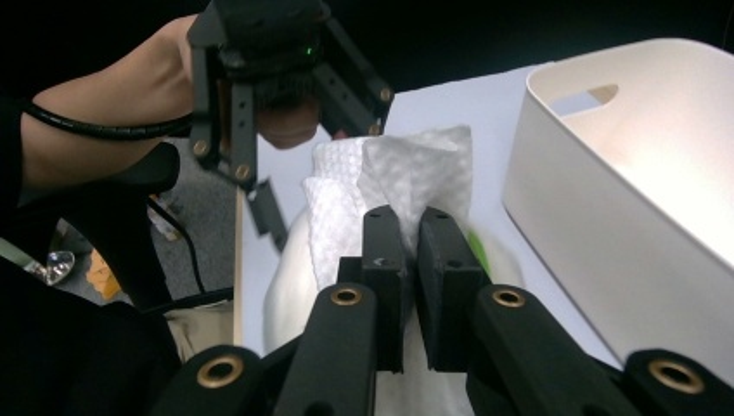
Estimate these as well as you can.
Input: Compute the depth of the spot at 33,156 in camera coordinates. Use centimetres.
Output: around 33.5 cm
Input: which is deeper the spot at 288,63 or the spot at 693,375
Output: the spot at 288,63
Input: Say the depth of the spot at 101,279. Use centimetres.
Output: around 114.7 cm
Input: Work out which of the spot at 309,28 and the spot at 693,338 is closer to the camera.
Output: the spot at 309,28
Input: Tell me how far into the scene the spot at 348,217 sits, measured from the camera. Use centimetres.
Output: around 11.4 cm
